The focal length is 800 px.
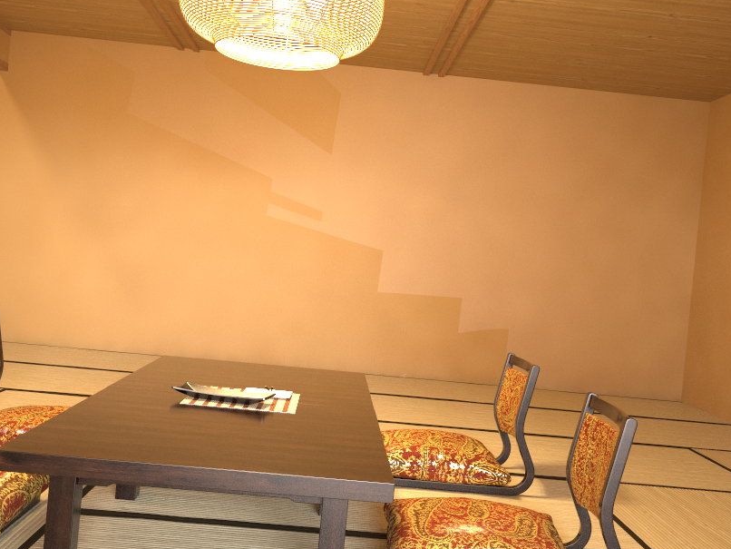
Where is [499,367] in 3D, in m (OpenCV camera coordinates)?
(1.10, 0.77, 6.65)

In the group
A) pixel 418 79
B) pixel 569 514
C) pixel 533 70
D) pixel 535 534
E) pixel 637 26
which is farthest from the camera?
pixel 418 79

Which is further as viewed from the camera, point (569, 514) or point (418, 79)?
point (418, 79)

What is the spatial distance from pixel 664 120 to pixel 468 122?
1.63 metres

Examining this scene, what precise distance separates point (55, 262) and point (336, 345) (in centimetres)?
236

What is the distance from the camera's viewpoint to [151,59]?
6497 mm

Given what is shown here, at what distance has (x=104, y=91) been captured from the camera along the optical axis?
6484mm

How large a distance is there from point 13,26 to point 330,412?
499 centimetres

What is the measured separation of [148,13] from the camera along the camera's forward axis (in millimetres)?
5608

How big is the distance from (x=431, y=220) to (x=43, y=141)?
3.20 meters

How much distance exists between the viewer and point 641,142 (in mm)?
6663

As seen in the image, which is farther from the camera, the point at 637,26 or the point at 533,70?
the point at 533,70

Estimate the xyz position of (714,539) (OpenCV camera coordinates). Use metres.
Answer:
(1.29, 0.98, 2.99)

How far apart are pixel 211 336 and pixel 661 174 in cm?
394

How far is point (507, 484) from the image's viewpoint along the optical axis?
351cm

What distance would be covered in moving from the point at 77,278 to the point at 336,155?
7.63 feet

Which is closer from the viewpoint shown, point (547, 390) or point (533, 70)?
point (533, 70)

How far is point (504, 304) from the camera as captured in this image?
21.8ft

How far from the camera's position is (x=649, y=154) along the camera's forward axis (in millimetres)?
6668

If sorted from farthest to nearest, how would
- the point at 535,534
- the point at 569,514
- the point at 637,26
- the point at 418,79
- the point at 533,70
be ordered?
1. the point at 418,79
2. the point at 533,70
3. the point at 637,26
4. the point at 569,514
5. the point at 535,534

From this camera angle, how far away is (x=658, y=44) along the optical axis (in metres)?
5.25

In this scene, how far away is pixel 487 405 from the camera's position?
18.3 ft

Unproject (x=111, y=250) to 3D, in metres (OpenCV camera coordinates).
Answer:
(-2.06, -0.19, 6.51)
